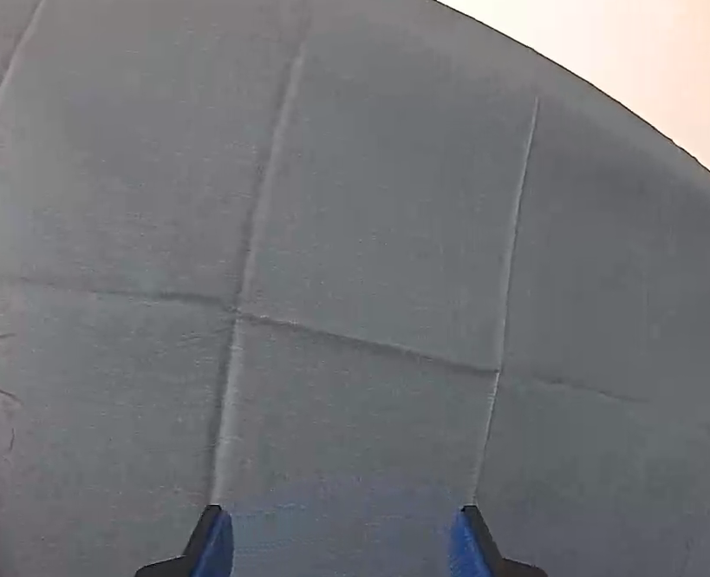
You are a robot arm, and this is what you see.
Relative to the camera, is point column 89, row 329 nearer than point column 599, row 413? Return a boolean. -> true
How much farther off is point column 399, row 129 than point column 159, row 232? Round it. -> 7 centimetres
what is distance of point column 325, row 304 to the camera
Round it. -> 36 centimetres
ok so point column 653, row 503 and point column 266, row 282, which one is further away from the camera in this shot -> point column 653, row 503
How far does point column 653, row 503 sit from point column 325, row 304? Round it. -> 42 centimetres
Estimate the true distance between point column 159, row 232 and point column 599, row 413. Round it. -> 40 centimetres
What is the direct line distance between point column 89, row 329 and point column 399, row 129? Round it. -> 26 centimetres
